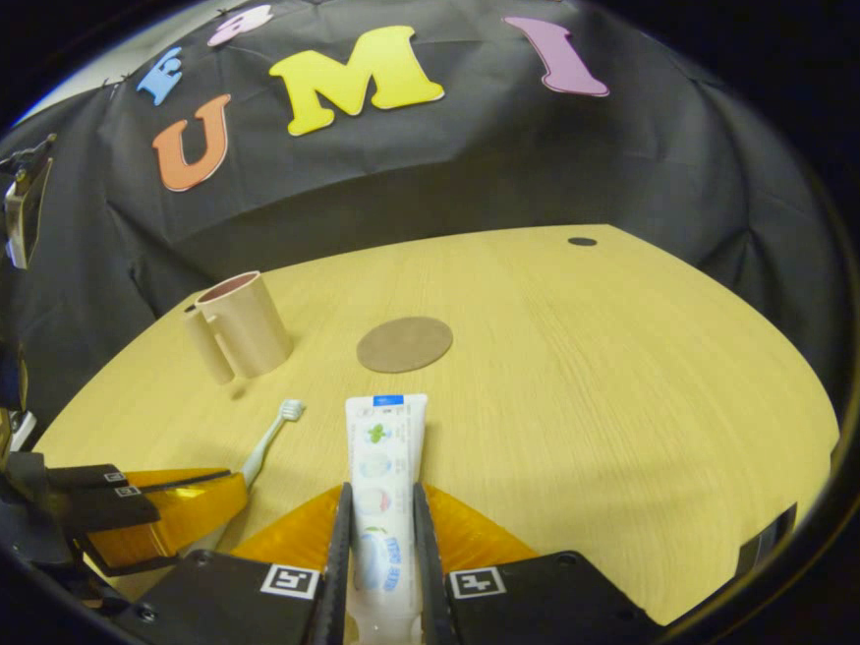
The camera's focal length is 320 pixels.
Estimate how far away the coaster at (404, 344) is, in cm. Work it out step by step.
Actual size ≈ 9.1 cm
Edge pixels: (358, 357), (451, 332)
Size in the image = √((451 − 358)² + (357 − 332)²) = 96 px
Distance = focal length × actual size / size in the image = 320 × 9.1 / 96 = 30.3 cm
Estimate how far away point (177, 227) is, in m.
0.670
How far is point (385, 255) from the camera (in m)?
0.588
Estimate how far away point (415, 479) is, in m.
0.138
